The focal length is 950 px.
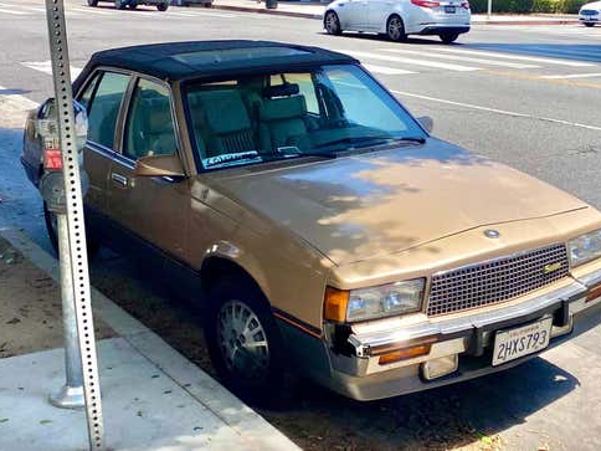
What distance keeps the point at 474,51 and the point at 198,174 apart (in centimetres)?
1817

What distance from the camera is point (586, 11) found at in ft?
119

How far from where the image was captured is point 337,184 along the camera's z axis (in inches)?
191

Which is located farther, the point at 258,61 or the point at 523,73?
the point at 523,73

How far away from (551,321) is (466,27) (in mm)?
20994

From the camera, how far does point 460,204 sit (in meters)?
4.64

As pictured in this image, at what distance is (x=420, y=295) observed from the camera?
4.10 meters

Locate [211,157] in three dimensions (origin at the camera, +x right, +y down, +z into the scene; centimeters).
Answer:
(-48, -37, 513)

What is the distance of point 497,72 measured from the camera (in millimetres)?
17795

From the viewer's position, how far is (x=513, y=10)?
40.9 meters

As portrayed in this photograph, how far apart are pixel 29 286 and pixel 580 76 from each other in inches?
534

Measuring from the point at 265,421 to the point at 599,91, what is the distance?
12.6 meters

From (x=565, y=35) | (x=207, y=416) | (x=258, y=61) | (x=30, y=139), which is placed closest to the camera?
(x=207, y=416)

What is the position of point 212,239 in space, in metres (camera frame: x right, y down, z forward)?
(-0.44, 0.07, 4.76)

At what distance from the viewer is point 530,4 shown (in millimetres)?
41180

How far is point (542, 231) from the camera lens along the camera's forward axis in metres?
4.48

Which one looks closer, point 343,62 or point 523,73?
point 343,62

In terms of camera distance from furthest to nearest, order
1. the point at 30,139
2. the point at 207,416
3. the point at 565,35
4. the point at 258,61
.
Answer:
the point at 565,35
the point at 30,139
the point at 258,61
the point at 207,416

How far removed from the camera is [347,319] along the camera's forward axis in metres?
4.01

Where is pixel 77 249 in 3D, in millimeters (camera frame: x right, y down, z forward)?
(-829, 88, 3559)

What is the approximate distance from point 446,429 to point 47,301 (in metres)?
2.66

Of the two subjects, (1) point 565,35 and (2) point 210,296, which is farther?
(1) point 565,35

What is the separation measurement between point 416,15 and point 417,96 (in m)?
9.62
